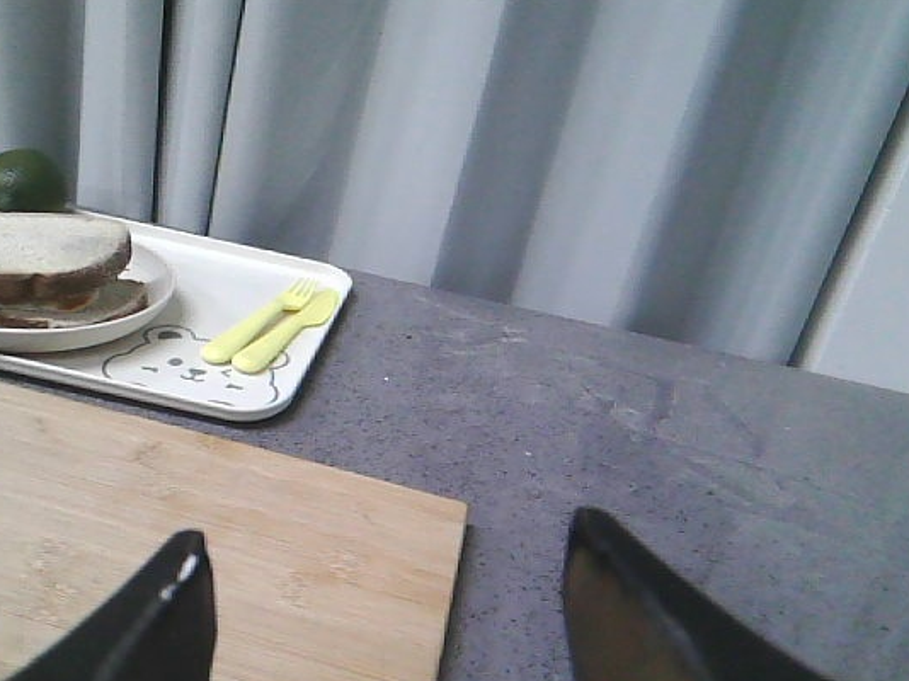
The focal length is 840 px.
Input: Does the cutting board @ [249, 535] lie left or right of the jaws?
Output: left
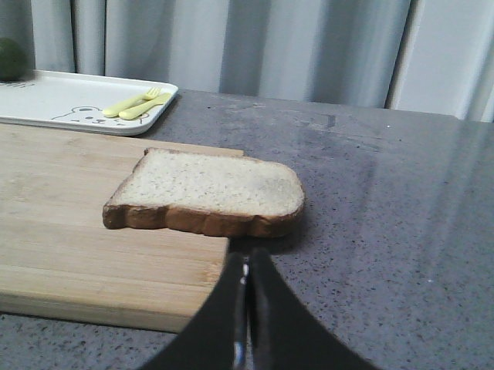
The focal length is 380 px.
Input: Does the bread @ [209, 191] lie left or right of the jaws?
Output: left
